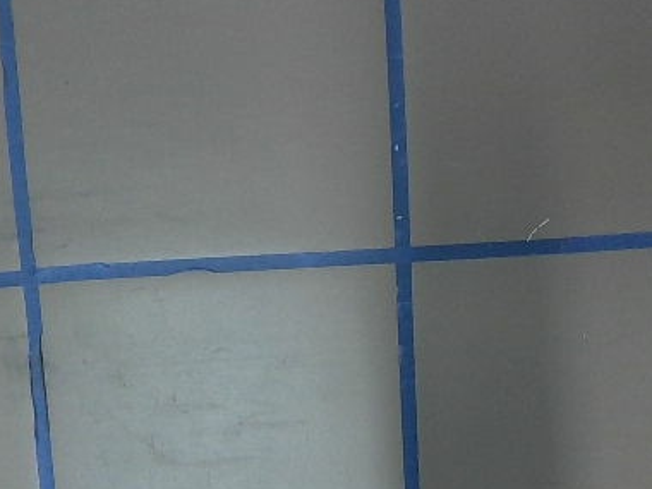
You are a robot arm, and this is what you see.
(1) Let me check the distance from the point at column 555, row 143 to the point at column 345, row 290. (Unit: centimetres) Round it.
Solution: 16 centimetres
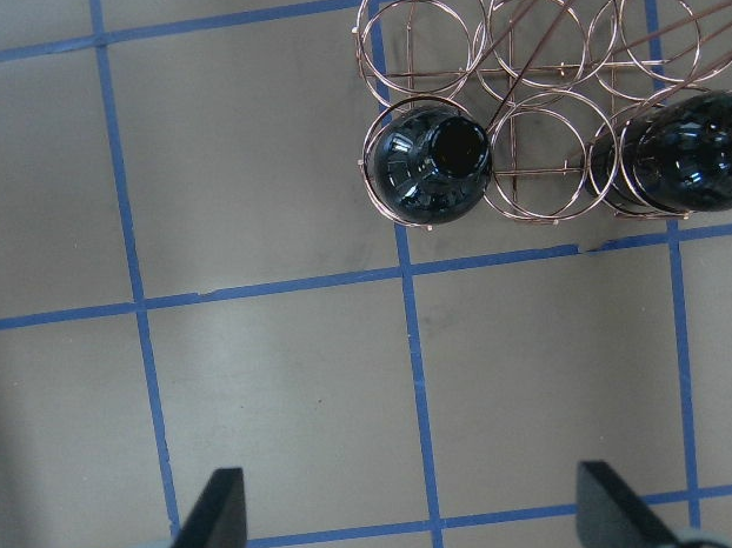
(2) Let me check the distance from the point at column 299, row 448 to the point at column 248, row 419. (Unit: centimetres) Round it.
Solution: 5 centimetres
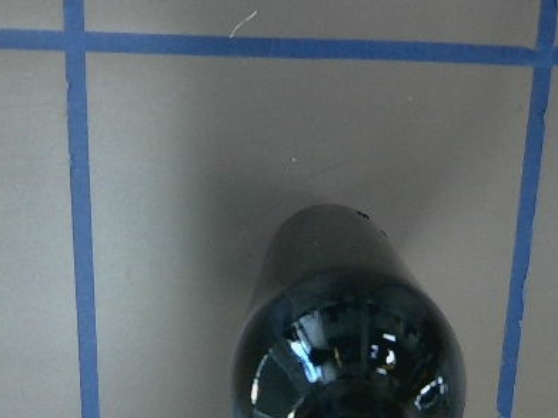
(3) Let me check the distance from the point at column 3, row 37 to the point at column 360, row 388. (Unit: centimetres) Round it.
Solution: 27 centimetres
